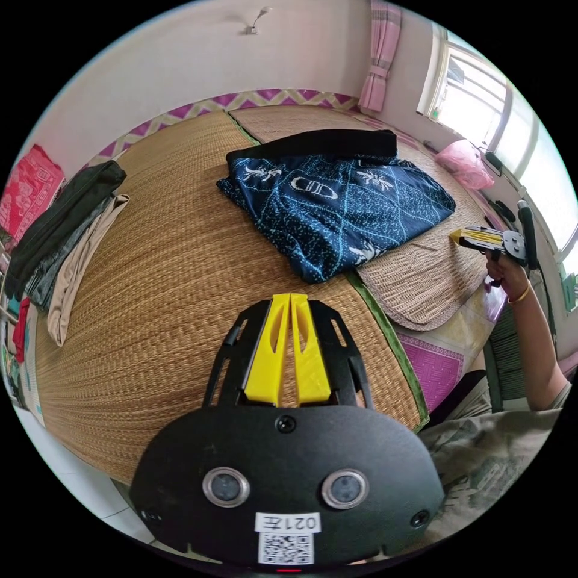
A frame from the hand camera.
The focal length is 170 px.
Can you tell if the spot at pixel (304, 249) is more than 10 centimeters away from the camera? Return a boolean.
true

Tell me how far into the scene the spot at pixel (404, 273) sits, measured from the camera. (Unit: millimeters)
About 259 millimeters from the camera.

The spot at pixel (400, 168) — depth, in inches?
Somewhere near 15.6 inches.

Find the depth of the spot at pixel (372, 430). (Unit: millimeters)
41 millimeters from the camera.

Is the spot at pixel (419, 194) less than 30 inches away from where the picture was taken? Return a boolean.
true

